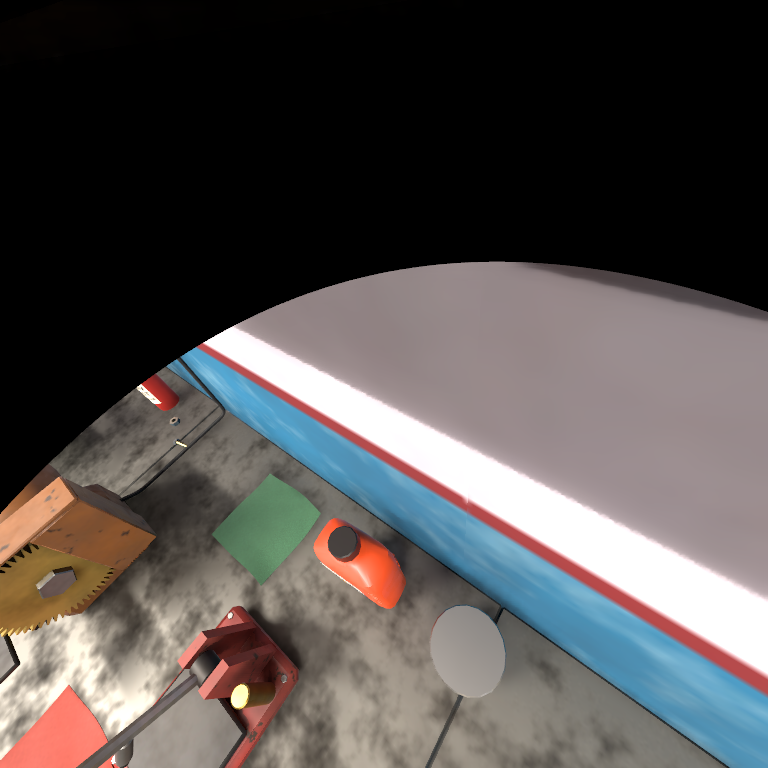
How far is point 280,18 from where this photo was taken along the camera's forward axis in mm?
113

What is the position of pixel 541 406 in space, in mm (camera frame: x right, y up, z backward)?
(74, -11, -167)

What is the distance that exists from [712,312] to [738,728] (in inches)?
16.99

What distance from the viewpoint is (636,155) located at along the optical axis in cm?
2.3

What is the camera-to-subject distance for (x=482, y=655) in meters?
0.425

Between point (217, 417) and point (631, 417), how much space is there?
2.858 ft

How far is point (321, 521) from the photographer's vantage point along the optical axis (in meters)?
0.652

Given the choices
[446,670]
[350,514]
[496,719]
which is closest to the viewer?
[446,670]

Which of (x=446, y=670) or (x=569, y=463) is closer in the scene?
(x=569, y=463)

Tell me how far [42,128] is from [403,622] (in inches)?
24.74

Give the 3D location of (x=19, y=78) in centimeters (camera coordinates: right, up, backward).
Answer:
(-17.3, 14.5, -16.8)

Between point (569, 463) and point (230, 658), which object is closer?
point (569, 463)

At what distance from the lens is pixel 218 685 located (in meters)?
0.423

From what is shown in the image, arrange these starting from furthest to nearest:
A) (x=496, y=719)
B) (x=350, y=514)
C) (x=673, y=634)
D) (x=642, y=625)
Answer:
1. (x=350, y=514)
2. (x=496, y=719)
3. (x=642, y=625)
4. (x=673, y=634)

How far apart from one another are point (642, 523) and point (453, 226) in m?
0.223

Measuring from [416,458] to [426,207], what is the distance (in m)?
0.303

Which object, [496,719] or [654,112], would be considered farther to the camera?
[496,719]

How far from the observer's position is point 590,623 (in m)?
0.344

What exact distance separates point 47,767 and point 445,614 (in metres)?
0.595

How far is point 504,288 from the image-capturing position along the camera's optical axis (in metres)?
0.133

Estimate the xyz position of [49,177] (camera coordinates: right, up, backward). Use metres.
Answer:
(-0.041, 0.025, -0.043)

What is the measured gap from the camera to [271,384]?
43.9 centimetres

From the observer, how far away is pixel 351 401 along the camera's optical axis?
0.313 m
